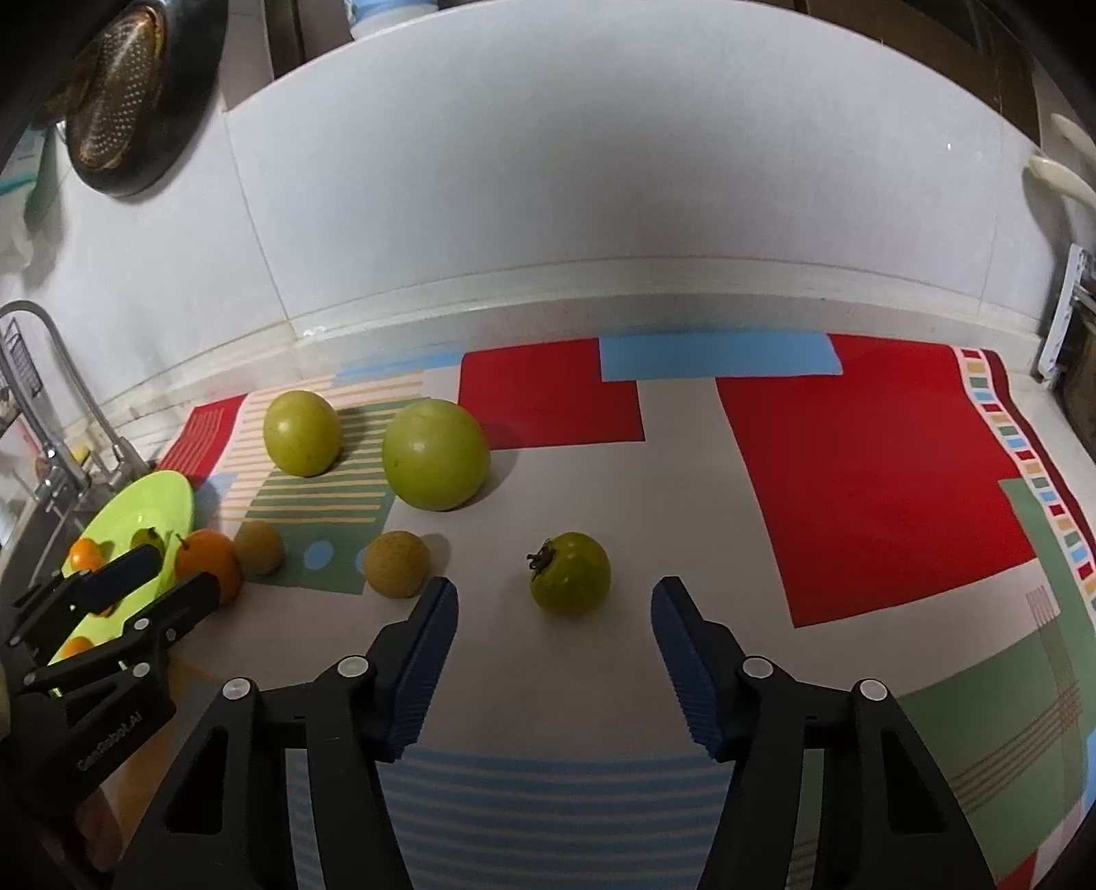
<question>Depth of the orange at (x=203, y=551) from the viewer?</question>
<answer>0.146 m</answer>
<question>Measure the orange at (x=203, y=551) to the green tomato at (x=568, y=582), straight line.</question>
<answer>0.170 m</answer>
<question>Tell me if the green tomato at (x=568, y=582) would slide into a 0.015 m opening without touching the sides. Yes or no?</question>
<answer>no</answer>
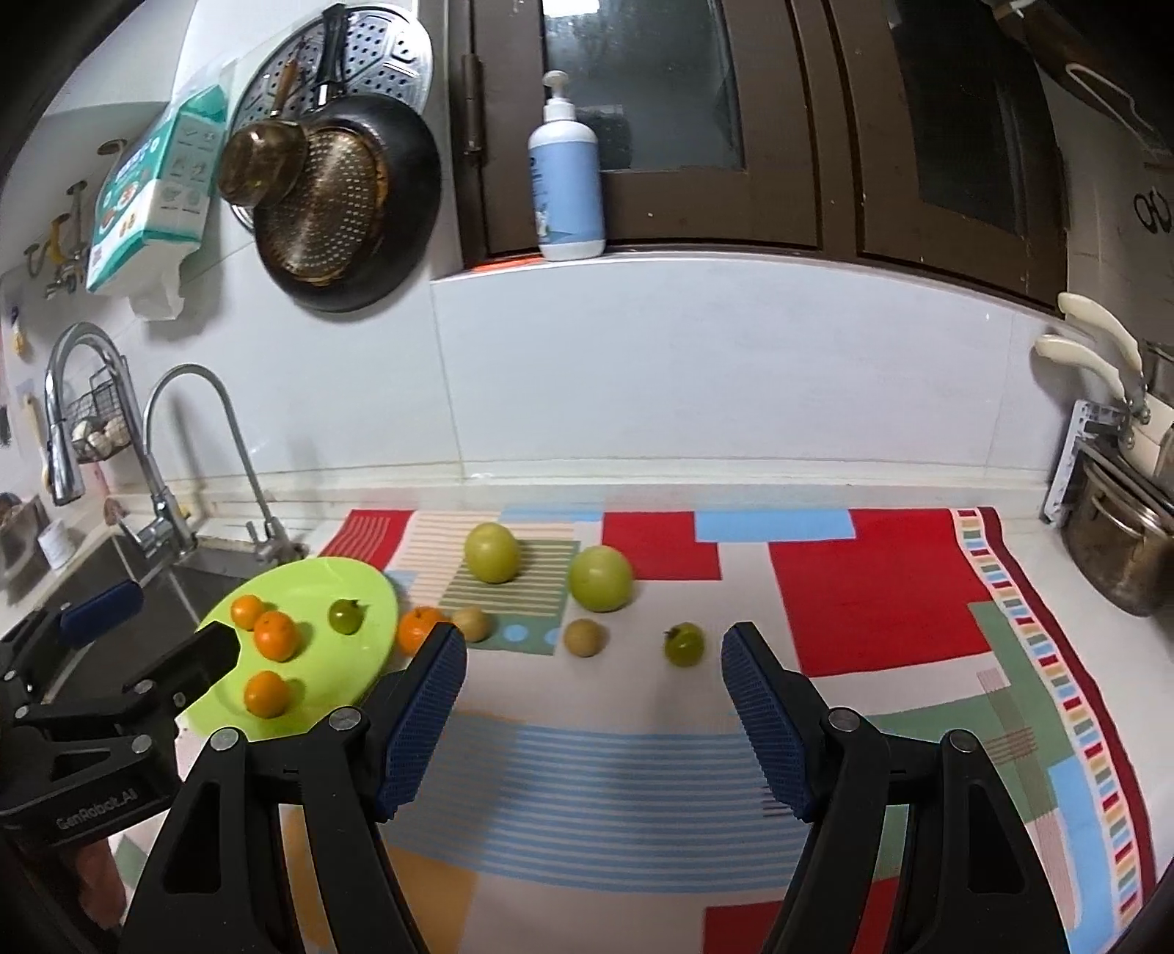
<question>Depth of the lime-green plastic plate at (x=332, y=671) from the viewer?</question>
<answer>0.280 m</answer>
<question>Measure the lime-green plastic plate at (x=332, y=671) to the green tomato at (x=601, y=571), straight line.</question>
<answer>0.218 m</answer>
